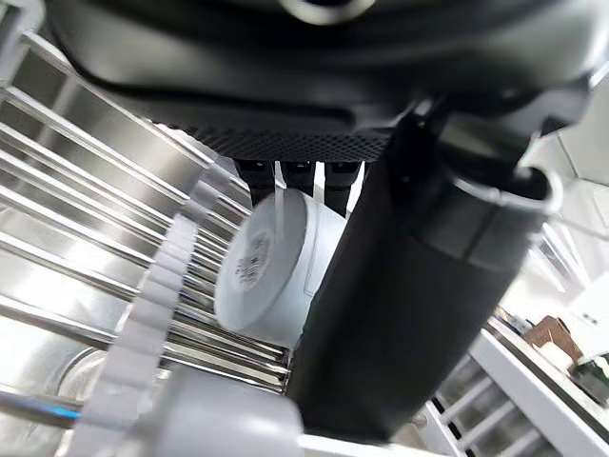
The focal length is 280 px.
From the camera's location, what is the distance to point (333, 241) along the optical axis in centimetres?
11.2

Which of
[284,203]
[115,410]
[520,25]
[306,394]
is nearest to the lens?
[520,25]

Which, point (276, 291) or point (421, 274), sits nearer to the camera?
point (421, 274)

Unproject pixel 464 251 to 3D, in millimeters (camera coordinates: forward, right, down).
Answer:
(45, 23, 1)

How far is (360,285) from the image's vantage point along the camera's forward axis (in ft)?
0.174

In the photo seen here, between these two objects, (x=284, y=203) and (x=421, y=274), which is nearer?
(x=421, y=274)

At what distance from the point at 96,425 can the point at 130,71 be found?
0.322ft

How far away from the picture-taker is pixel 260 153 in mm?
80

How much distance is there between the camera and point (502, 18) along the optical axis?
37 mm

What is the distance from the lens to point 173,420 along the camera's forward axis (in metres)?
0.039

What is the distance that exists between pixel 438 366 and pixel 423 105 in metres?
0.048

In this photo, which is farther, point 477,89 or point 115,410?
point 115,410

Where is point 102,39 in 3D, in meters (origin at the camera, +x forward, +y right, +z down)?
(0.042, -0.032, -0.030)

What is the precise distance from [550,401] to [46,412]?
260 mm

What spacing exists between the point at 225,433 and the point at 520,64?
0.226ft

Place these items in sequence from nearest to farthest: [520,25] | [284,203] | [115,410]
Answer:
[520,25] < [115,410] < [284,203]

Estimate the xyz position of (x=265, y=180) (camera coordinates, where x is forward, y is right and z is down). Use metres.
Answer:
(0.130, -0.024, -0.029)

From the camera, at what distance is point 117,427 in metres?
0.088

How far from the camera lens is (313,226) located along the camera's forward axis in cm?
11.0

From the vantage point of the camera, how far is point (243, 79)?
0.045m

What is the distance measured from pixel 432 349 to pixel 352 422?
2.6 centimetres

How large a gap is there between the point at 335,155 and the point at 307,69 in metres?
0.036

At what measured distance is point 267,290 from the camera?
105mm
